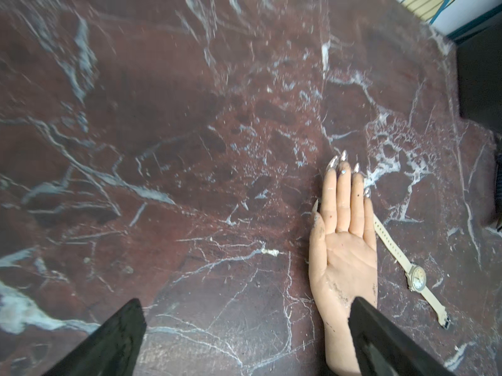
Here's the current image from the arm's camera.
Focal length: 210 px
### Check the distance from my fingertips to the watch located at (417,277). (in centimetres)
31.9

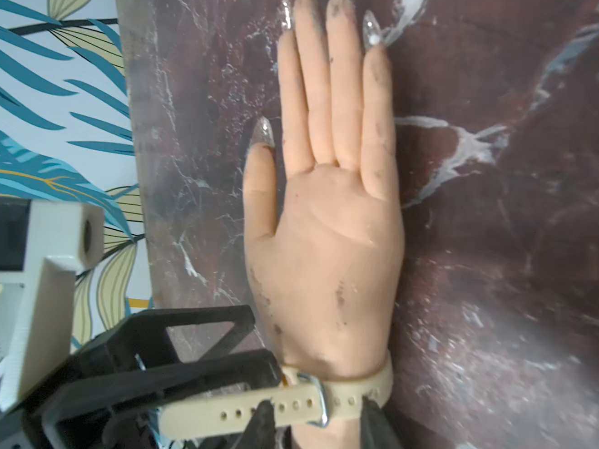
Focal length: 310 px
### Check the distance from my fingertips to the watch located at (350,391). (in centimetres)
3.2

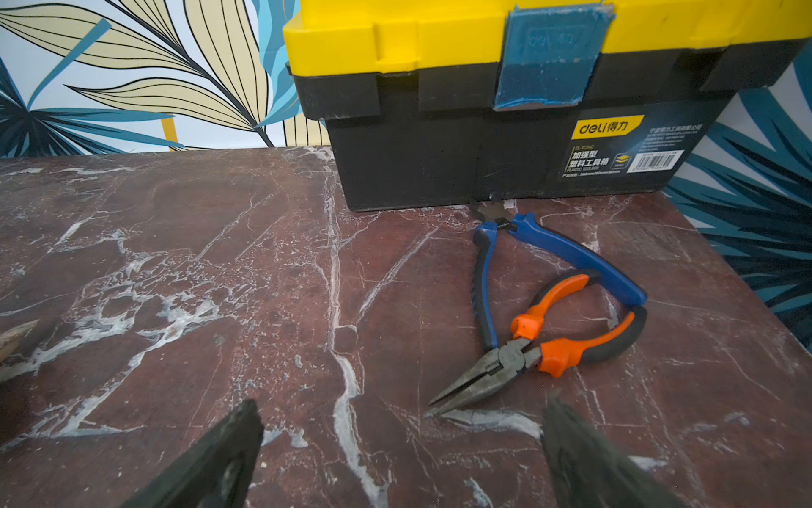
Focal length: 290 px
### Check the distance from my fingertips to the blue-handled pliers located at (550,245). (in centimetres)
20.4

